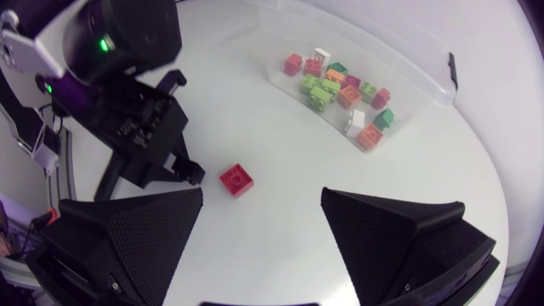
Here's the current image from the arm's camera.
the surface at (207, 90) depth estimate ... 0.345 meters.
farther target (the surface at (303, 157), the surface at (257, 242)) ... The surface at (303, 157).
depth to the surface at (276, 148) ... 0.286 meters.
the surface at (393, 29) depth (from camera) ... 0.412 meters.
